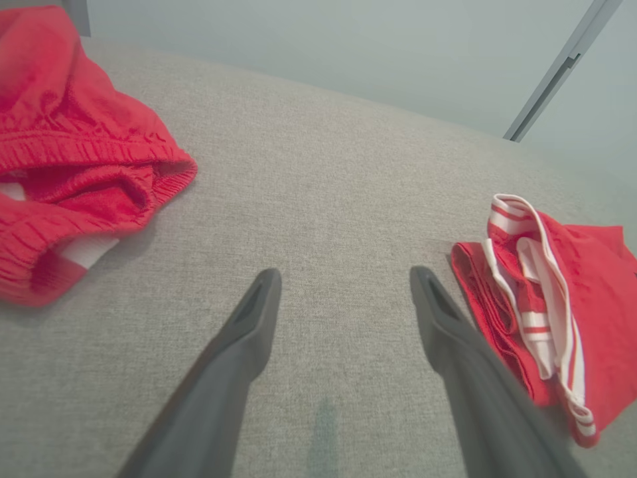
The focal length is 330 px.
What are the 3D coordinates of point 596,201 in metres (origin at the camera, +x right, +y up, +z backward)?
(0.371, 0.051, -0.397)

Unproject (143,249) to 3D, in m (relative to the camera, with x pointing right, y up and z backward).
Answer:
(-0.090, -0.006, -0.176)

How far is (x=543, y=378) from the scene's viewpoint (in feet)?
0.574

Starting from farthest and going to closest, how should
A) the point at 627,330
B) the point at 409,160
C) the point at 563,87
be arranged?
the point at 563,87, the point at 409,160, the point at 627,330

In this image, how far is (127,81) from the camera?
0.296m

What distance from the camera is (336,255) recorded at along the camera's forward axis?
8.09 inches

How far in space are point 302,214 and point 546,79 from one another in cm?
86.6

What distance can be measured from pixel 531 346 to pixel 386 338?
0.300ft

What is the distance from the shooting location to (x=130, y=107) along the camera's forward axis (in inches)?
7.91

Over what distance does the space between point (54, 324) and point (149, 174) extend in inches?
3.56

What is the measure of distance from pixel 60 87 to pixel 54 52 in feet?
0.084

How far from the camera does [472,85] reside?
0.750 m

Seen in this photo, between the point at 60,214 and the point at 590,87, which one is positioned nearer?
the point at 60,214

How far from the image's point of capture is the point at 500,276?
193mm

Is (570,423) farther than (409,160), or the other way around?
(409,160)

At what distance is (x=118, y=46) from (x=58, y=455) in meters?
0.388

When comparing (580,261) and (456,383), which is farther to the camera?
(580,261)

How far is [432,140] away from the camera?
0.379 meters

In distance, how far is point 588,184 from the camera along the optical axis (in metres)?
0.441

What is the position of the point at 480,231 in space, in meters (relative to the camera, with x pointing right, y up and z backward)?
(0.136, 0.007, -0.264)

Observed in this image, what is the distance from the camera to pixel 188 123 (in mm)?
266

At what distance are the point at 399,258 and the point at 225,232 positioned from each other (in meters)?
0.112

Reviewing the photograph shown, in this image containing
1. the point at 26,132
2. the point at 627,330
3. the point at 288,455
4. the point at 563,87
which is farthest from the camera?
the point at 563,87
